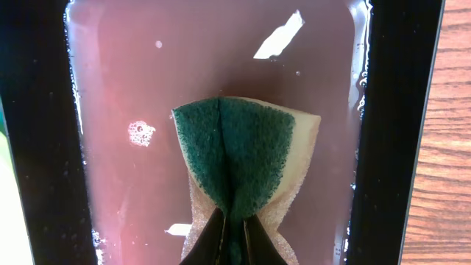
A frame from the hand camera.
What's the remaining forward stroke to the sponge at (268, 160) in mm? Approx. 7 millimetres
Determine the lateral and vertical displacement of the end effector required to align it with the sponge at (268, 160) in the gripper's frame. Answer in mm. Right by 14 millimetres, up by 23 millimetres
